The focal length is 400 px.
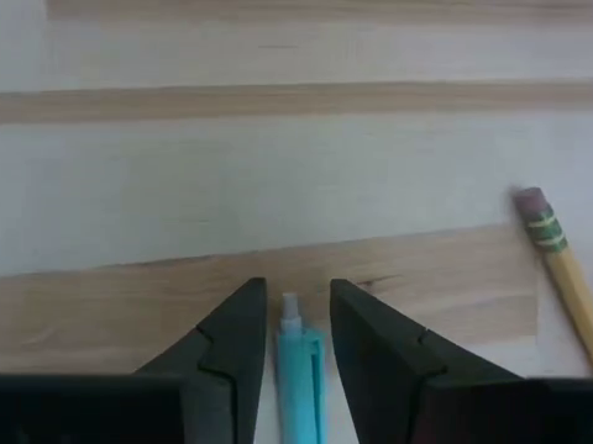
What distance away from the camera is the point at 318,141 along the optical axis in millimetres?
109

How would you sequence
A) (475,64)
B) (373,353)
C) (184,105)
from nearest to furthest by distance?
(373,353) < (184,105) < (475,64)

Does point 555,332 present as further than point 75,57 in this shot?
Yes

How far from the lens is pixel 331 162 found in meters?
0.110

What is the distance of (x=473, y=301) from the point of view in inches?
5.03

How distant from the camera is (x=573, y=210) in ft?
0.442

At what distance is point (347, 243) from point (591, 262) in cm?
8.6

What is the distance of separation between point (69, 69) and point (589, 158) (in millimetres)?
153

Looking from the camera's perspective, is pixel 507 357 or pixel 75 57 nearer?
pixel 75 57

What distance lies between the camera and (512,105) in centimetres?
12.5

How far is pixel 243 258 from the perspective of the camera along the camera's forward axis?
0.106 meters

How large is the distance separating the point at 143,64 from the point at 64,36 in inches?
0.73

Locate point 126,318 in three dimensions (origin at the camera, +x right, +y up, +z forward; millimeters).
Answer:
(-43, -25, 99)

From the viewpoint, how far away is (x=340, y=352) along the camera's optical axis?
3.74 inches

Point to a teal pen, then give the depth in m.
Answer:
(294, 363), 0.106 m

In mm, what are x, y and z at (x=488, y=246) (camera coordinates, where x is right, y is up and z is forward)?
(58, -7, 127)

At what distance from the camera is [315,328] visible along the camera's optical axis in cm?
11.3

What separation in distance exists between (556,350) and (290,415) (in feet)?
0.303
